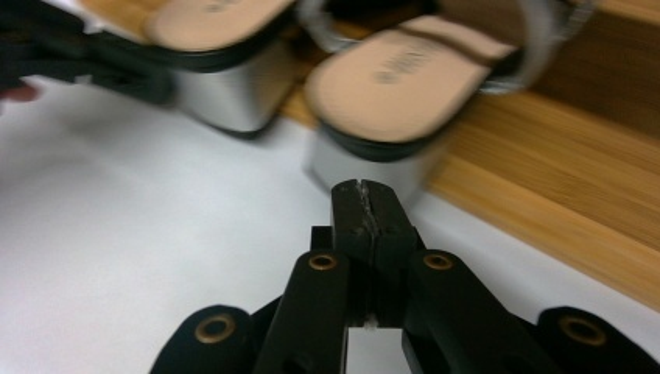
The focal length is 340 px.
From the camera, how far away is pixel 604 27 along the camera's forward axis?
208 millimetres

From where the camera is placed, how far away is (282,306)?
61 mm

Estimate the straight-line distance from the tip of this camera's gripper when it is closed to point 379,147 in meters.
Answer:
0.023

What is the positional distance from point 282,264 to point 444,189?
83 millimetres

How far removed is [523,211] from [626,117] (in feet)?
0.287

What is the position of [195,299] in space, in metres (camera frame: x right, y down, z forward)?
(-0.060, 0.051, 0.152)

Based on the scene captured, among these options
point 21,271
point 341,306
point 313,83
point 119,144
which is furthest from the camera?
point 119,144

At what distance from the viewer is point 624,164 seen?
0.535 ft

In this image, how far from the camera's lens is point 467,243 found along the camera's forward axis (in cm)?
15.4

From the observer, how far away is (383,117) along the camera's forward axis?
4.89 inches

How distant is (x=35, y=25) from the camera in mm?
145

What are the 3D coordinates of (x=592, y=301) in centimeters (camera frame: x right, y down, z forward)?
(10.9, 4.8, 14.0)

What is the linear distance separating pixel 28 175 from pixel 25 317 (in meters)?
0.082

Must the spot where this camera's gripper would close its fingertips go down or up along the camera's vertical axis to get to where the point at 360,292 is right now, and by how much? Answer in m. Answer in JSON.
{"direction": "down", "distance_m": 0.019}

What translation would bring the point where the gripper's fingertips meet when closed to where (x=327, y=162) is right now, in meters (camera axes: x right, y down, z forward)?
(-0.010, -0.016, 0.019)

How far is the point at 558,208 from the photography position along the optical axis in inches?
5.88

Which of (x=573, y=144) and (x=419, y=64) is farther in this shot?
(x=573, y=144)

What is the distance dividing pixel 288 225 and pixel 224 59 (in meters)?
0.079

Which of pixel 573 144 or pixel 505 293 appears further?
pixel 573 144

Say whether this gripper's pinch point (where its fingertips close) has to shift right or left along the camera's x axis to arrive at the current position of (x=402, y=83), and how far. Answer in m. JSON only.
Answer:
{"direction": "right", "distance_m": 0.020}

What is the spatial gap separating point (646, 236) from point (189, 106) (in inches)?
8.67

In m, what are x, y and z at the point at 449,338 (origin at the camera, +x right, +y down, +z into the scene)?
(0.019, 0.025, 0.054)

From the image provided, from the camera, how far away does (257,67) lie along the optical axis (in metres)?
0.153

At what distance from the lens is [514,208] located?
151 millimetres

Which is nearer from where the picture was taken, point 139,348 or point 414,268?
point 414,268

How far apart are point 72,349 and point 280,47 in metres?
0.165

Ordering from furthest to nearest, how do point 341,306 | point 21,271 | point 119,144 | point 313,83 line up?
point 119,144 > point 21,271 > point 313,83 > point 341,306
